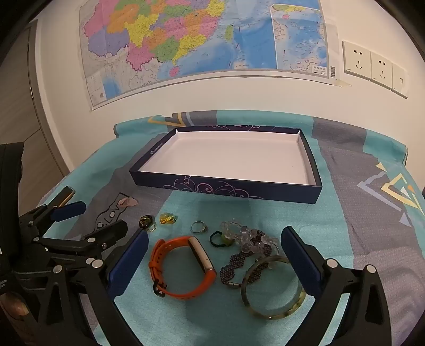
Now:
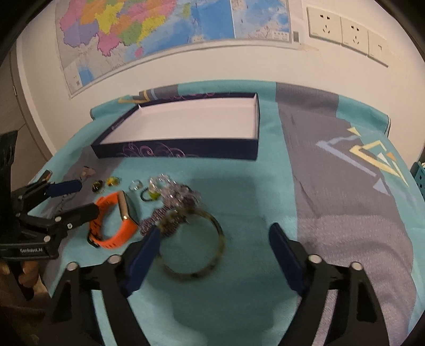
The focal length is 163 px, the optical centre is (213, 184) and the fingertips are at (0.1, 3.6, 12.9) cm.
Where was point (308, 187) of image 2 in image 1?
[357, 228]
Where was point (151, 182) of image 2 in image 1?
[226, 227]
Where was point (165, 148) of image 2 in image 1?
[229, 188]
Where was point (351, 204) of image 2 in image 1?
[386, 239]
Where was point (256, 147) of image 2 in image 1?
[318, 193]
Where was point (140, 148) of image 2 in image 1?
[198, 184]
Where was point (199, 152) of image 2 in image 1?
[264, 195]
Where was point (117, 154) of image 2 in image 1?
[164, 186]
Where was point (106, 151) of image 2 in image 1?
[150, 180]
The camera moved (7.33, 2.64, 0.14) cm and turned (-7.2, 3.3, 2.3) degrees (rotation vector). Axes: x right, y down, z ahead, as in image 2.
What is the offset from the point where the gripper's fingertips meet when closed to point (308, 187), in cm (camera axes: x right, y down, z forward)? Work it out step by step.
In image 1: (357, 228)
Lens distortion: too large to triangulate
Estimated depth ≈ 15.7 cm
Right of the camera ≈ 10.4 cm
Down from the camera ≈ 0.3 cm
Offset = (right, down, depth) - fingertips = (10.4, 0.3, 15.7) - (0.1, 3.6, 12.9) = (10.3, -3.3, 2.8) cm
Would the fingertips close on that exact spot? no
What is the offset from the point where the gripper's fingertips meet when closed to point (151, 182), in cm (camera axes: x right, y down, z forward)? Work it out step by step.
In image 1: (226, 227)
Lens distortion: small
Without the rotation = (226, 227) rotated by (7.2, -3.3, -2.3) degrees = (218, 205)
Parallax in x = 218 - 151 = 67 px
Pixels from centre = 218 - 213 = 5 px
Depth = (focal length · move right - pixels from centre · move ahead) / parallax = (163 · 7.33 - 5 · 0.14) / 67 = (1194.79 - 0.7) / 67 = 1194.09 / 67 = 17.8 cm
Right of the camera ≈ -7.1 cm
Down from the camera ≈ -0.2 cm
Offset = (right, down, depth) - fingertips = (-7.1, -0.2, 17.8) - (0.1, 3.6, 12.9) = (-7.2, -3.8, 4.9) cm
Would the fingertips close on that exact spot? no
